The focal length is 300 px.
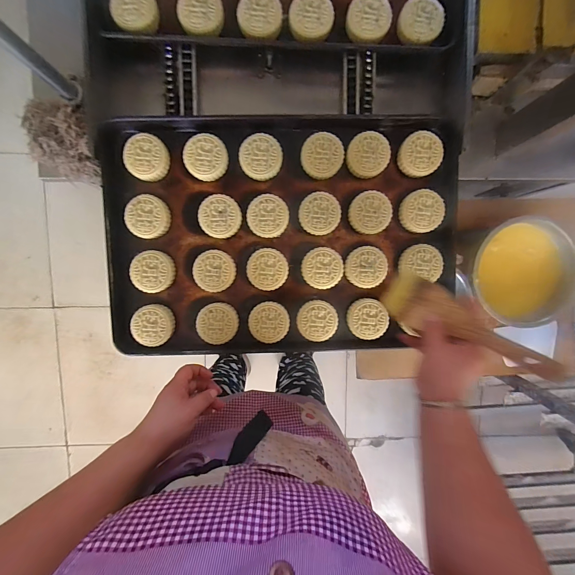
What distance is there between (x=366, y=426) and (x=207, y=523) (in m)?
1.266

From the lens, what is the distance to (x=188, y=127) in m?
0.509

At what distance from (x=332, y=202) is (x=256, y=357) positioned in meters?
0.891

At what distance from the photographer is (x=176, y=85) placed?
1.678 ft

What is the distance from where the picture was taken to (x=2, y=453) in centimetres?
122.0

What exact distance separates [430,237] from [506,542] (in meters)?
0.418

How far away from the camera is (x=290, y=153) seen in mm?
521

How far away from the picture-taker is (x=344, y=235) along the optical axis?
0.534 metres

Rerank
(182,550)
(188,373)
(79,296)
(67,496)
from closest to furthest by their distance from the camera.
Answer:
(182,550)
(67,496)
(188,373)
(79,296)

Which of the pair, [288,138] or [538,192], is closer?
[288,138]

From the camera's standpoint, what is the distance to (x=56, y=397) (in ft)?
4.079

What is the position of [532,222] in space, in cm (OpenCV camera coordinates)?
(51.9, -13.7, 62.6)

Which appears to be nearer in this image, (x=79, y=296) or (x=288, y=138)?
(x=288, y=138)

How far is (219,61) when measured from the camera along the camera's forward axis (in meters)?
0.520

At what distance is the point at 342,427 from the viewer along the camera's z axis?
4.299 feet

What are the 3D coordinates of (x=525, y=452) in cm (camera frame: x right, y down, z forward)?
(116.0, 80.4, 144.6)

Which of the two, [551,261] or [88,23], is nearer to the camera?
[88,23]

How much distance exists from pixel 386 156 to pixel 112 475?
1.929 feet

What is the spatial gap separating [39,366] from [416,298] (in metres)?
1.473

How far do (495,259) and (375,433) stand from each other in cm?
96.5

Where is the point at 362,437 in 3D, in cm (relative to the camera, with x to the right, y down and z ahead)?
(33.2, 66.8, 131.8)

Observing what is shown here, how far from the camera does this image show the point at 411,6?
0.490 metres

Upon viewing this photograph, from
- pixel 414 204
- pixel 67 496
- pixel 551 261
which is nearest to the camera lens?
pixel 67 496
